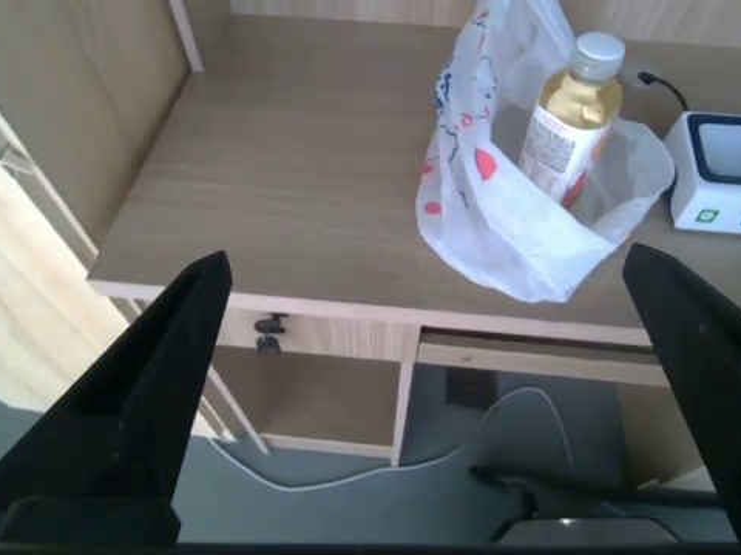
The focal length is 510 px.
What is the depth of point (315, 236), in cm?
48.2
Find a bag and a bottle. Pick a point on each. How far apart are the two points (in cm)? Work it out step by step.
Bag: pixel (527, 247), depth ~ 41.0 cm
Bottle: pixel (575, 113), depth ~ 39.8 cm
Offset across the image ~ 11.1 cm
Depth offset = 41.0 - 39.8 = 1.2 cm
Straight-line distance = sqrt(offset across the image**2 + depth offset**2) = sqrt(11.1**2 + 1.2**2) = 11.2 cm
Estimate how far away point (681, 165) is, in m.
0.49
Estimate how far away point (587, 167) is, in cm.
44.5
